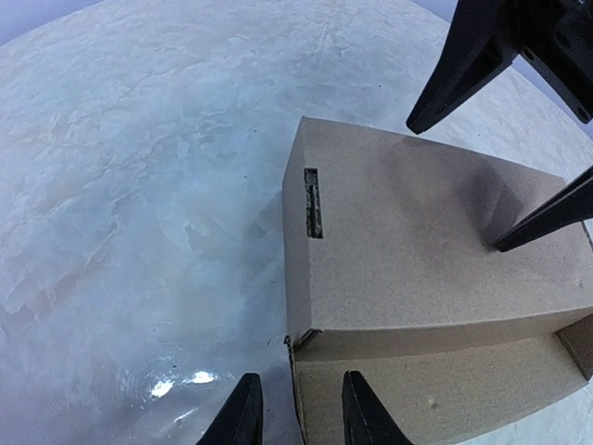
**Say whether the surface at 82,87 is located less than 110 mm from the camera that shot this. Answer yes or no.**
no

**Would the surface at 363,30 be more than 210 mm from the camera in this shot? Answer yes or no.**
yes

**Which is more close to camera, the surface at 146,232 or the surface at 223,104? Reply in plain English.**
That would be the surface at 146,232.

**The surface at 271,234 vs the surface at 407,51, which is nearer the lens? Reply in plain English.**
The surface at 271,234 sits closer.

**What distance is the surface at 124,411 from the camera at? Measure in mm. Reply in plain English.**
107 mm.

**Roughly how far is the surface at 223,104 from the surface at 271,234 in the actual scene? Measure in mm. Reply in plain English.**
Just about 104 mm.

